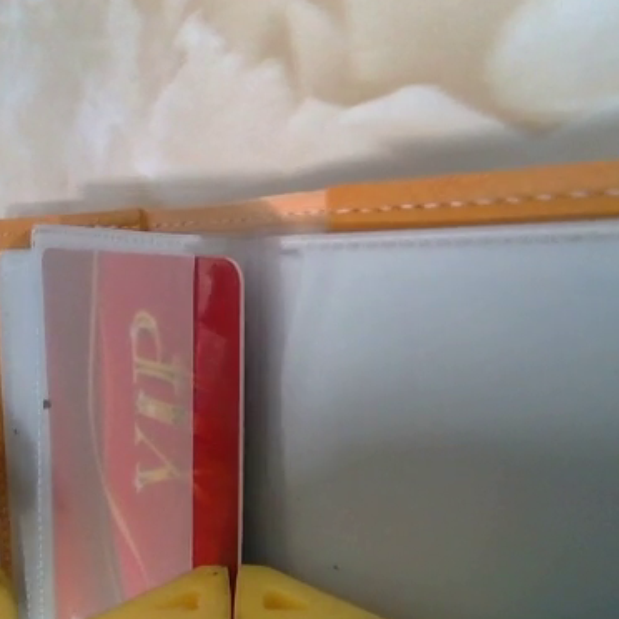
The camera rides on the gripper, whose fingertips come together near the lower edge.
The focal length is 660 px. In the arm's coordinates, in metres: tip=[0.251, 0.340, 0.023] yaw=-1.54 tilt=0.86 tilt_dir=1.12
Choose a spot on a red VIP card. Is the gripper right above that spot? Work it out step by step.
Red VIP card: pixel (143, 326)
Where the gripper would land: (288, 577)
Error right in the image: about -0.016 m
Error up in the image: about 0.040 m
Image right, in the arm's axes = (cos(yaw), sin(yaw)) = (cos(-1.54), sin(-1.54)) = (0.031, -1.000)
Image up, in the arm's axes = (-sin(yaw), cos(yaw)) = (1.000, 0.031)
Move = error right * image right + error up * image up = -0.016 * (0.031, -1.000) + 0.040 * (1.000, 0.031) = (0.040, 0.017) m
Goal = tip + move = (0.251, 0.340) + (0.040, 0.017) = (0.291, 0.357) m
Length of the move = sqrt(0.040^2 + 0.017^2) = 0.043 m
Lined up (within 0.02 m)? 0.043 >= 0.02, so no
